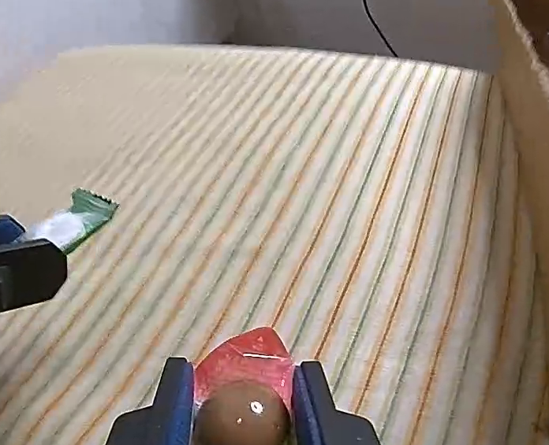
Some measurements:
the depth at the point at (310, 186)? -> 206 mm
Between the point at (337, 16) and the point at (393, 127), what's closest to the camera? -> the point at (393, 127)
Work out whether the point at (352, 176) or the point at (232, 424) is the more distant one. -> the point at (352, 176)
